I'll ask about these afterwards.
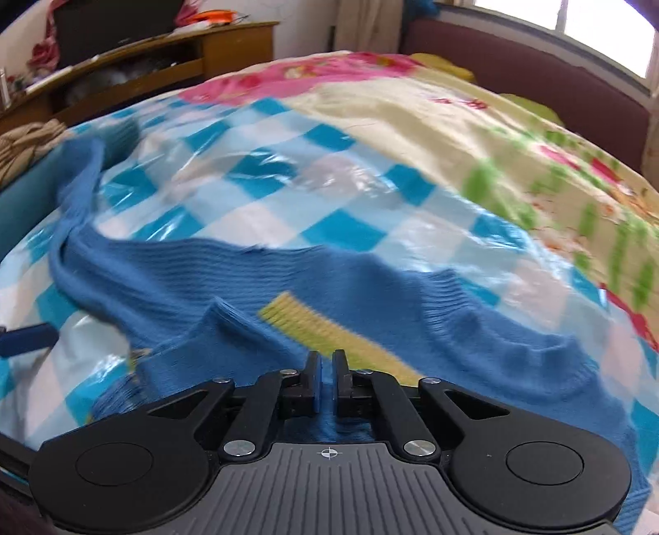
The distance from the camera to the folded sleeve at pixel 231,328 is 165 millimeters.
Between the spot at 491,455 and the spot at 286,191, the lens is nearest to the spot at 491,455.
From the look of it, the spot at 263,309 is 191 millimeters from the camera.
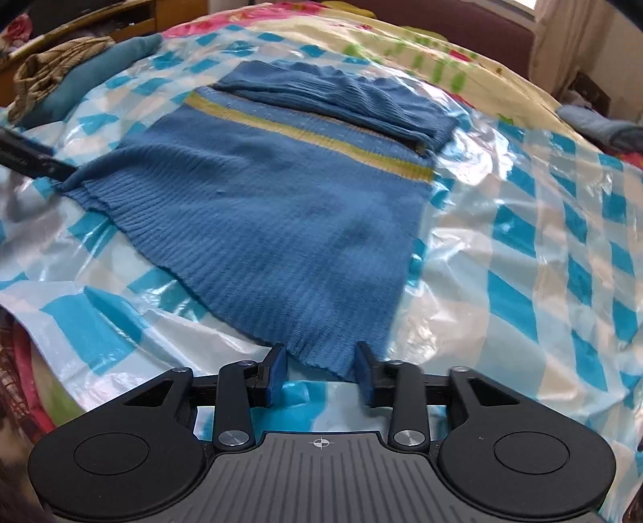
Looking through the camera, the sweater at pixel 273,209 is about 216 millimeters away.
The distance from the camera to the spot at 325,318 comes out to 162 millimeters.
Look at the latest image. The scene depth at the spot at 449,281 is 202 millimeters.
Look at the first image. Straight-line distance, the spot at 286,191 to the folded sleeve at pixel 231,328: 157 millimeters.
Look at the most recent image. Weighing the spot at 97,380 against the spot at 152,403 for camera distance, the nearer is the spot at 152,403.
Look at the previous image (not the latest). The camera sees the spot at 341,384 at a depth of 98 millimeters.
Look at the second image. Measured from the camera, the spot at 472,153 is 331 millimeters away.
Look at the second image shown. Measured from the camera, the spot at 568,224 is 284 millimeters away.
